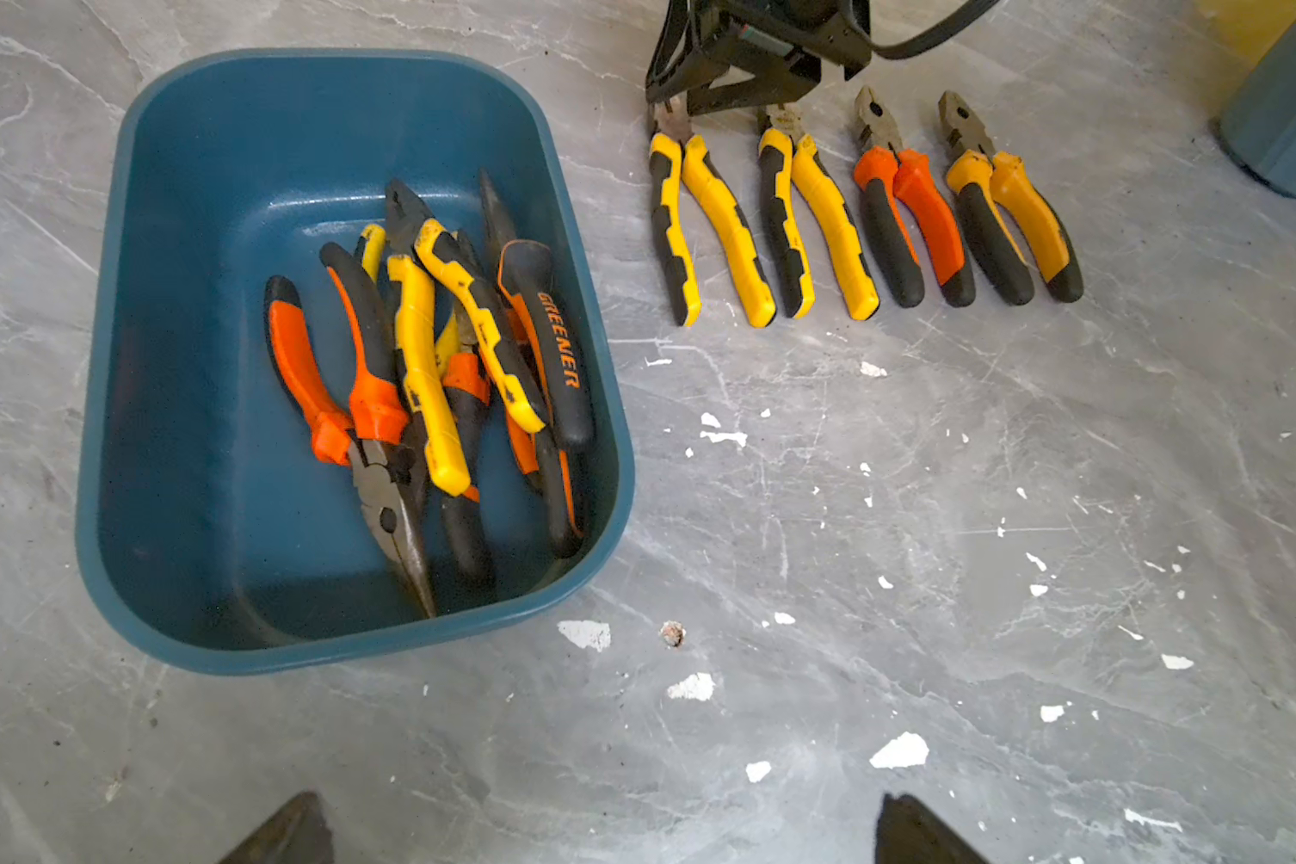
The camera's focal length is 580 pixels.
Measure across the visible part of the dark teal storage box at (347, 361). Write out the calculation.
True size: about 16.4 cm
Edges: (91, 361), (612, 361)
Size in the image = 612 - 91 = 521 px
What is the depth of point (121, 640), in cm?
21.1
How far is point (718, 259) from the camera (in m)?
0.33
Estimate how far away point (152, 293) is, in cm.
21.0
